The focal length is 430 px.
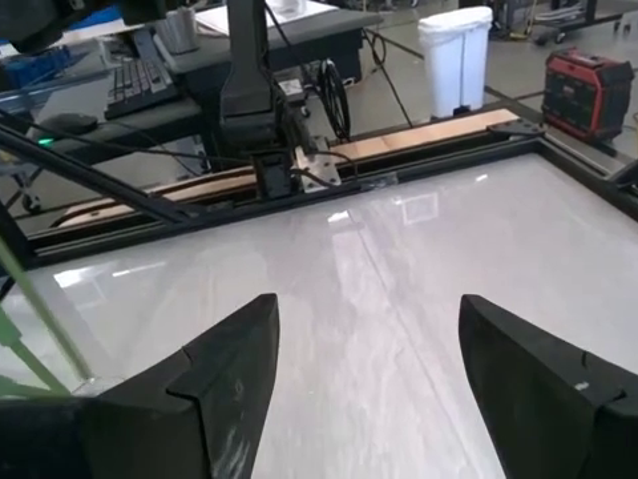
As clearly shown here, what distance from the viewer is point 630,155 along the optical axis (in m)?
2.257

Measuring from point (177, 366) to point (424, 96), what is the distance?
362.6 centimetres

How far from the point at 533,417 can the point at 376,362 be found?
293mm

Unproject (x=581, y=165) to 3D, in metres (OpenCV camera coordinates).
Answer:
(0.328, -0.092, 0.522)

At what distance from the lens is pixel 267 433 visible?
12.66 inches

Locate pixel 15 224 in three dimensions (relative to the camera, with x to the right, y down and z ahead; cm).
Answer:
(-39.5, -2.0, 56.4)

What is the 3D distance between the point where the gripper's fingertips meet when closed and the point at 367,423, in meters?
0.236

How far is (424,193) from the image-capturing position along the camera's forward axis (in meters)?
0.564

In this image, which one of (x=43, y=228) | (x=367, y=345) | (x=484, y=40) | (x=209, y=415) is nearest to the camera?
(x=209, y=415)

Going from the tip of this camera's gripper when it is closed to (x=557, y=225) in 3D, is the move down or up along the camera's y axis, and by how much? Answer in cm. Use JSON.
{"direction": "up", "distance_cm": 3.5}

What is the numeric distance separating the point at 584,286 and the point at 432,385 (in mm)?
175

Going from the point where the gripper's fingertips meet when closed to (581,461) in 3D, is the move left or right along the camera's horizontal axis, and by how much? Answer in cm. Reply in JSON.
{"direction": "right", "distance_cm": 2.4}

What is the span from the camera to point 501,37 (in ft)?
14.927

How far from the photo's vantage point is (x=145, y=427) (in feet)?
0.143

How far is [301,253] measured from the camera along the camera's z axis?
503 millimetres

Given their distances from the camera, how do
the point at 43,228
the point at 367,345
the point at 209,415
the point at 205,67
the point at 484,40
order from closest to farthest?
the point at 209,415, the point at 367,345, the point at 43,228, the point at 205,67, the point at 484,40

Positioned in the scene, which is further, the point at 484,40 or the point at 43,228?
the point at 484,40

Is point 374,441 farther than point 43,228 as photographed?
No

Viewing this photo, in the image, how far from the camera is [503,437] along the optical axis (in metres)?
0.082

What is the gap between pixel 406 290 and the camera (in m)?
0.419

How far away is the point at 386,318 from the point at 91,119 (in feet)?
2.459

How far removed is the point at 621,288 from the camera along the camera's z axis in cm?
36.9

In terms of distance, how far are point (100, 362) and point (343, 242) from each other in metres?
0.280

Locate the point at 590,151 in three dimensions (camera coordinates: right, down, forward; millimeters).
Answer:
(1540, -501, 2368)

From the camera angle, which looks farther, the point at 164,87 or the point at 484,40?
the point at 484,40

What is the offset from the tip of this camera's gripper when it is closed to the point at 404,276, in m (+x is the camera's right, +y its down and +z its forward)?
(0.074, 0.018, 0.330)

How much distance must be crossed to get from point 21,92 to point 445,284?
3.084m
